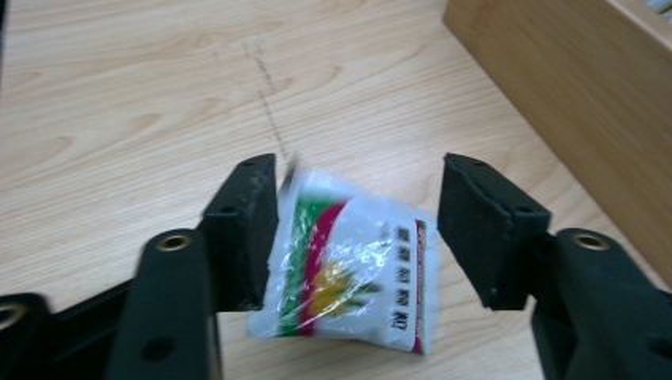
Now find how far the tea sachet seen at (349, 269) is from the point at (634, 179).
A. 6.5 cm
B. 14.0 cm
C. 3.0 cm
B
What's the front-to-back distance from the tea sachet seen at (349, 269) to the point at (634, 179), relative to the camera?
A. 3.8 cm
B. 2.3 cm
B
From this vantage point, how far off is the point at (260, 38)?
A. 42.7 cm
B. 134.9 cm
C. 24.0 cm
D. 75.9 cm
C
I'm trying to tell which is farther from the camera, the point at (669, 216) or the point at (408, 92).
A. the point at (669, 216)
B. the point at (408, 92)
B
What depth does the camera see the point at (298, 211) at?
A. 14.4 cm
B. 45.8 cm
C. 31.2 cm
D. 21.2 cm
A
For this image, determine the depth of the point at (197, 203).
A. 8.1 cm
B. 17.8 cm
B
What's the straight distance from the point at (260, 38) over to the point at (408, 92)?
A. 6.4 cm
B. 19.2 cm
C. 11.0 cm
C
